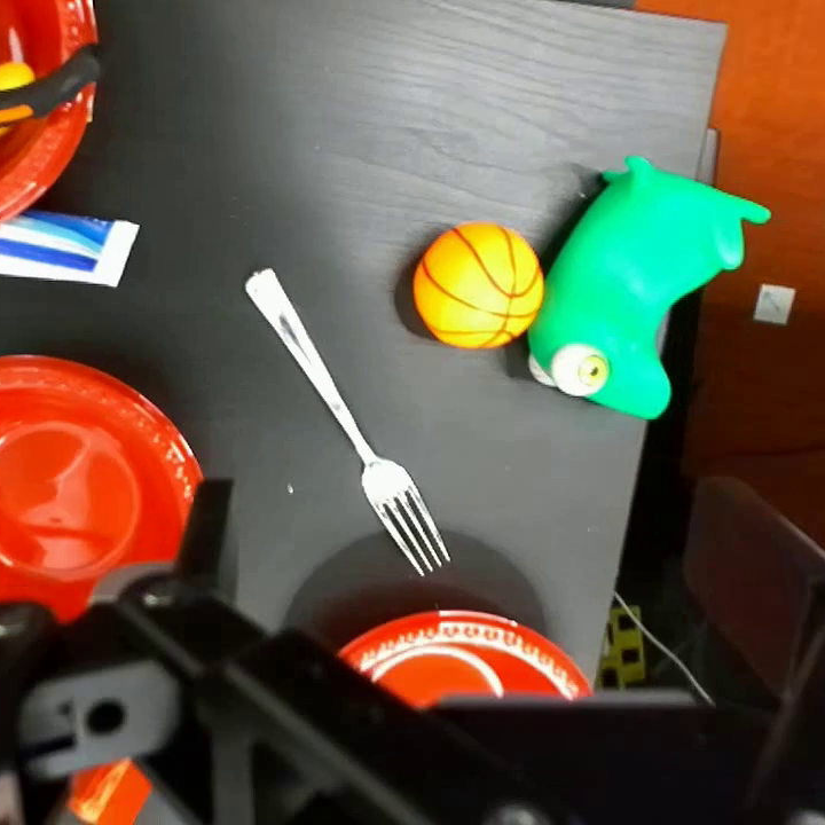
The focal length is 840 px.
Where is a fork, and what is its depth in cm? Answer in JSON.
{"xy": [348, 422], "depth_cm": 46.9}
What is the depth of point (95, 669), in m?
0.11
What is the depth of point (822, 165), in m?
1.23
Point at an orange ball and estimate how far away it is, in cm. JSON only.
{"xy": [479, 283], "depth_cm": 39.9}
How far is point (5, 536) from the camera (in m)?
0.47
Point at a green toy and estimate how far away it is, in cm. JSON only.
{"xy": [634, 285], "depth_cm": 40.5}
